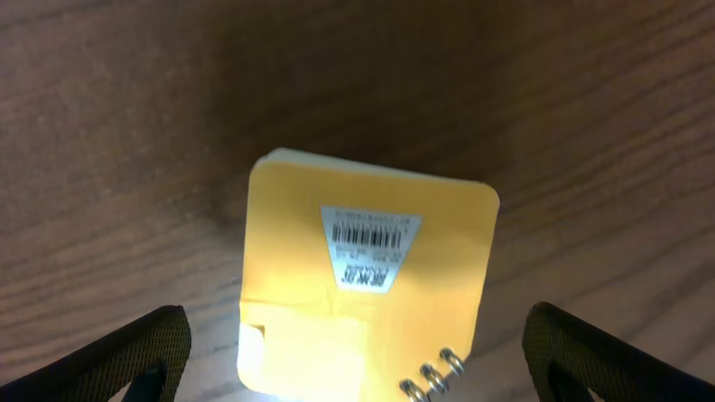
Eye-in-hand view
my fingertips and the yellow spiral notepad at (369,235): how far apart? I need it in m. Round it.
Answer: 0.03 m
